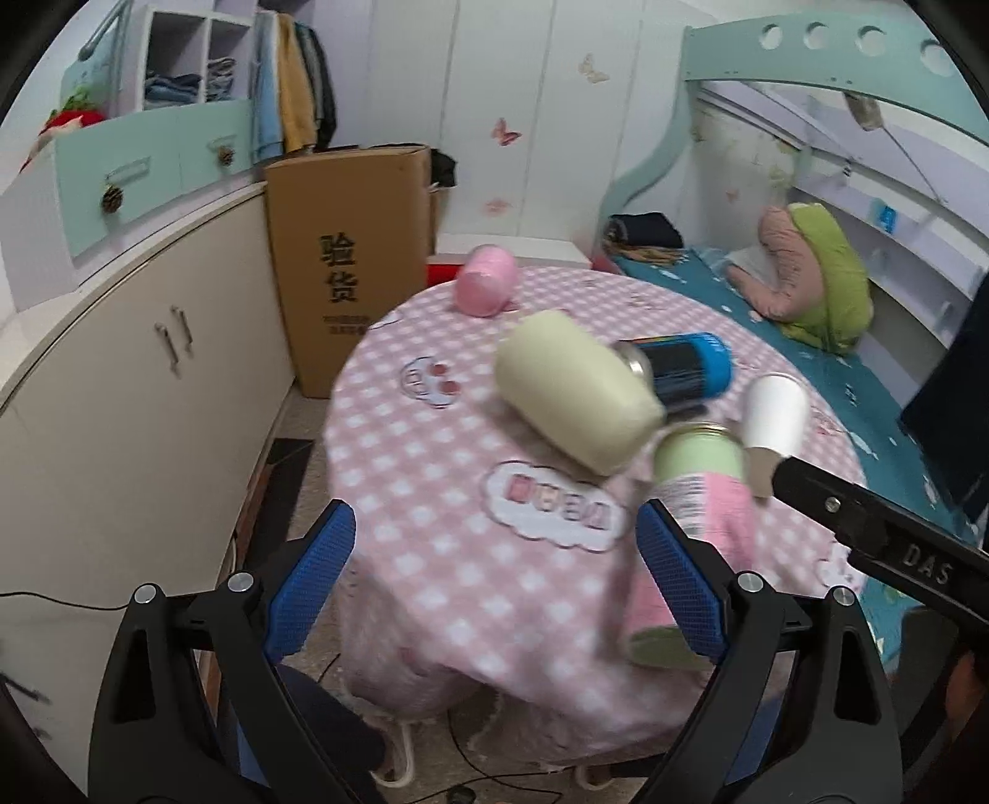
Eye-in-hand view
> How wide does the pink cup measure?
59 mm
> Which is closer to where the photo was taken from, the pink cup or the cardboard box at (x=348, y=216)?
The pink cup
